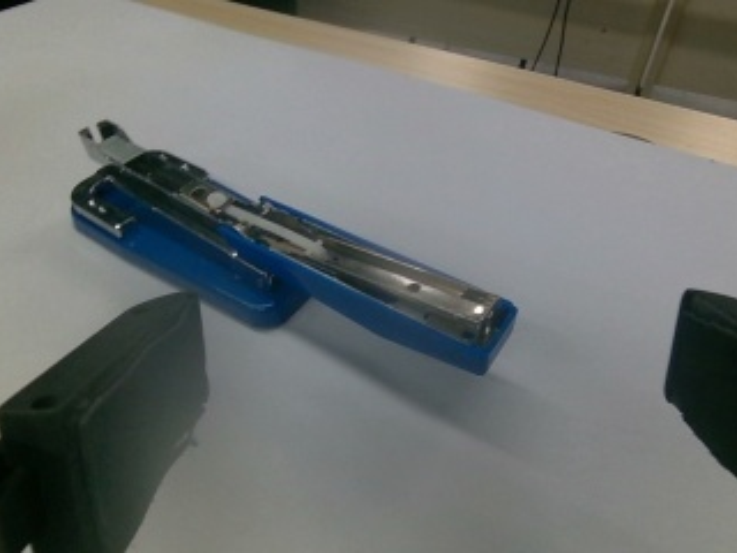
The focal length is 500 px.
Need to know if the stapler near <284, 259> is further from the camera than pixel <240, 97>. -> no
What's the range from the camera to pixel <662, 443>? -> ~158mm
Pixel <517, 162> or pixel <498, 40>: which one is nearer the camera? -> pixel <517, 162>
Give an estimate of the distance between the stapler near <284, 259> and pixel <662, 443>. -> ~141mm
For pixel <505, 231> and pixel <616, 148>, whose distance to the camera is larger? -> pixel <616, 148>
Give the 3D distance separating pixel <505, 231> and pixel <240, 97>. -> ~206mm
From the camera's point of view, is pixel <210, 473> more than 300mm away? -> no
